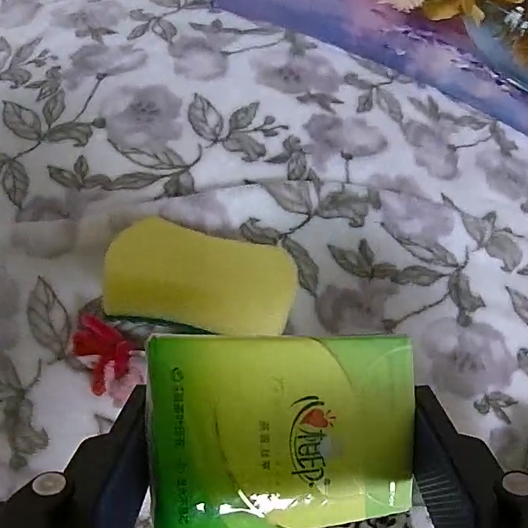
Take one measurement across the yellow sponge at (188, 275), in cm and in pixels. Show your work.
Actual size ≈ 10.0 cm
Edges: (103, 261), (295, 294)
Size in the image = √((295 − 103)² + (294 − 261)²) = 195 px
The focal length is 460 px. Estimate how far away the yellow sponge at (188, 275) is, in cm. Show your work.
Depth = focal length × actual size ÷ size in the image = 460 × 10.0 ÷ 195 = 23.6 cm
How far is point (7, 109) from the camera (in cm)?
30.2
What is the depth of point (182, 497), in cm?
8.9
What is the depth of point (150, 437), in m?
0.09
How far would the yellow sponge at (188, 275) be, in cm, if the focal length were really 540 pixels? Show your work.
Depth = focal length × actual size ÷ size in the image = 540 × 10.0 ÷ 195 = 27.7 cm
